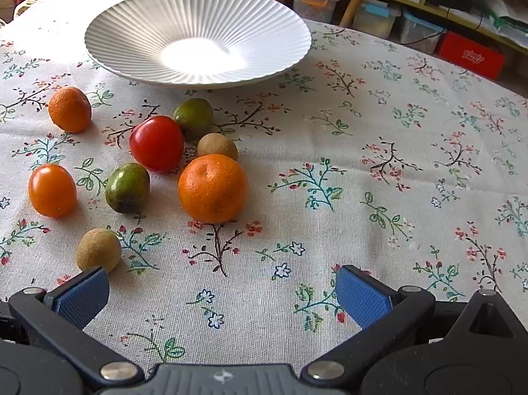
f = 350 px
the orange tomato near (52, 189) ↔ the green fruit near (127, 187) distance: 1.9 in
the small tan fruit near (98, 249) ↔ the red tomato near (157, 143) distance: 3.2 in
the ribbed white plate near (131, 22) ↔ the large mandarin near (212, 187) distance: 9.2 in
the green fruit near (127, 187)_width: 1.1 in
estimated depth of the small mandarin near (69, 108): 9.4 in
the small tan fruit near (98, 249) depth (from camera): 6.9 in
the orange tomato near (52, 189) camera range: 7.7 in
